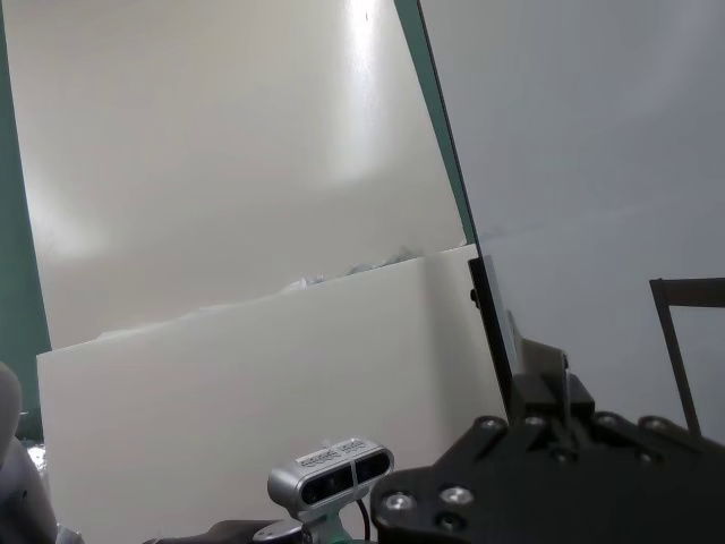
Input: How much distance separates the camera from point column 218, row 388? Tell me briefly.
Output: Estimated at 112 centimeters.
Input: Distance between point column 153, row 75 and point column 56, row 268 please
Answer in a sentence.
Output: The distance is about 43 centimeters.
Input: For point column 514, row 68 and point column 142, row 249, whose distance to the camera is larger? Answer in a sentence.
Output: Point column 142, row 249 is the more distant one.
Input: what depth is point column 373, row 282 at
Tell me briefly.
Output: Somewhere near 113 centimeters.
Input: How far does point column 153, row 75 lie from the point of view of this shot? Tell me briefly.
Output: 139 centimeters from the camera.
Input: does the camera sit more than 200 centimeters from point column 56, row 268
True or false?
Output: false
